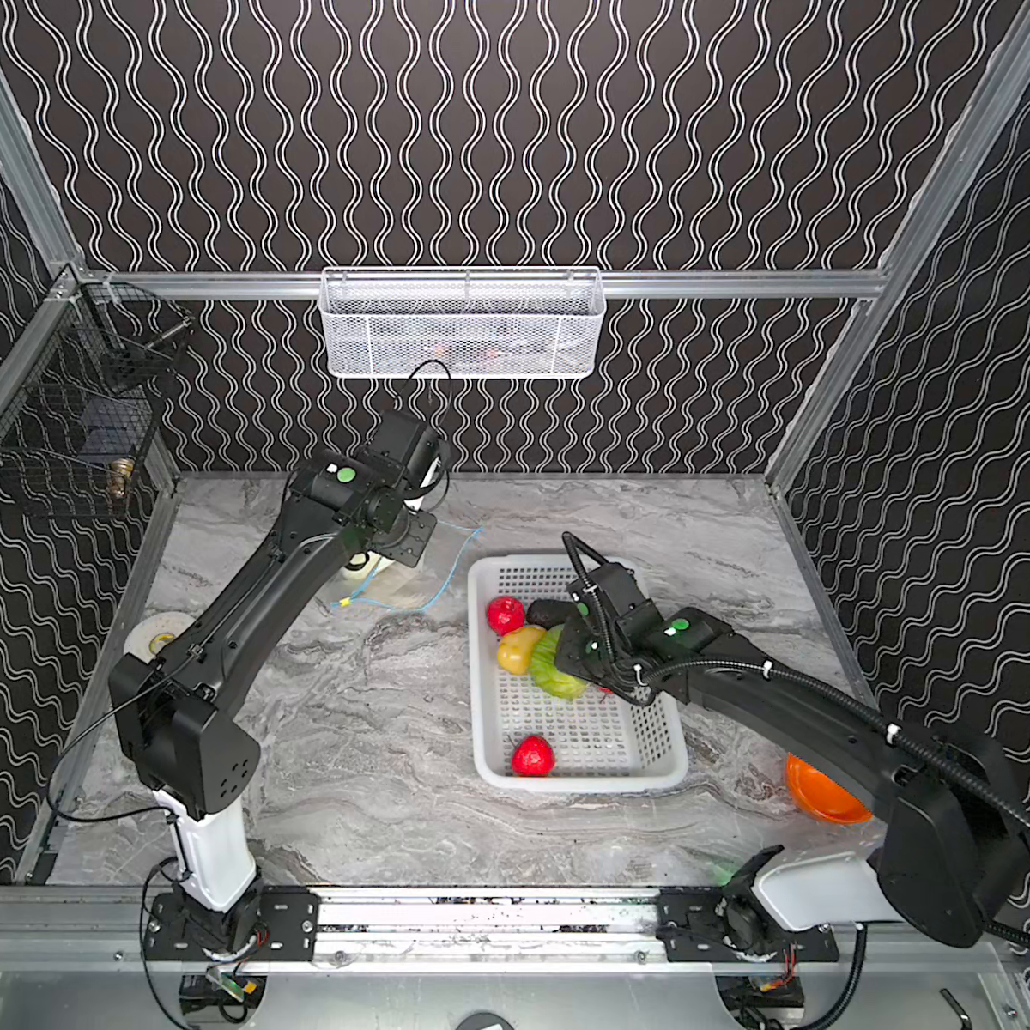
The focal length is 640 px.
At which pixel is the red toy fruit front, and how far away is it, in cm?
(532, 756), 83.3 cm
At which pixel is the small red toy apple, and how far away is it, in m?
(506, 614), 0.971 m
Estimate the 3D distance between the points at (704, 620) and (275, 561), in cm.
40.0
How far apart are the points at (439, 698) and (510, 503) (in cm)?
41.3
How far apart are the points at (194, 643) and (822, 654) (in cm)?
93.7
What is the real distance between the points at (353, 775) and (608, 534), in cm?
60.2
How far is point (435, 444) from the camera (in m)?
0.641
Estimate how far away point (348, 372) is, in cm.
92.5
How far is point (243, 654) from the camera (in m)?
0.480
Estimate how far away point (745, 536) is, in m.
1.143
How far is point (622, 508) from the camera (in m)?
1.184
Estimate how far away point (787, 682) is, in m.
0.529
